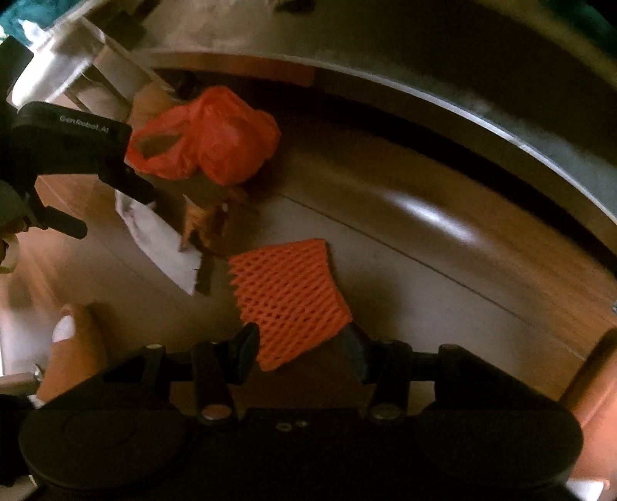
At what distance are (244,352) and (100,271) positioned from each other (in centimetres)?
32.1

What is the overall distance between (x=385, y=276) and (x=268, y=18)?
0.711 feet

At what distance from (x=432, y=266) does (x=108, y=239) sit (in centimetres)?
37.1

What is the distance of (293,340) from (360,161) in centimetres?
16.2

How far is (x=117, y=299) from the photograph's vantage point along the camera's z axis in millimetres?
291

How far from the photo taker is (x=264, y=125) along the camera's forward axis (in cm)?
22.4

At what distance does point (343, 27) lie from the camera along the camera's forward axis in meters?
0.13

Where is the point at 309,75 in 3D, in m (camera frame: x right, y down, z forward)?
(0.003, -0.115, 0.150)

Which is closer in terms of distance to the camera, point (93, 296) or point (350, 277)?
point (350, 277)

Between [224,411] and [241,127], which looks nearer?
[224,411]

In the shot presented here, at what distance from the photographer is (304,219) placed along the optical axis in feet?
0.80

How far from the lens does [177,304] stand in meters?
0.27

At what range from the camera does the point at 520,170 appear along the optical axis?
0.409 feet

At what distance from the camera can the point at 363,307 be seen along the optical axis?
0.747 ft

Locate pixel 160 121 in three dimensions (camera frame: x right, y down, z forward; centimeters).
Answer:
(-16.4, -16.0, 26.8)

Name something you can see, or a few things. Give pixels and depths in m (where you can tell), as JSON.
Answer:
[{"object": "white roll", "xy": [162, 239], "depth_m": 0.251}, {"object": "orange foam fruit net", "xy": [289, 296]}]

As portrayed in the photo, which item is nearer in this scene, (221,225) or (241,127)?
(241,127)

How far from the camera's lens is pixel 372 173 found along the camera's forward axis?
0.770ft
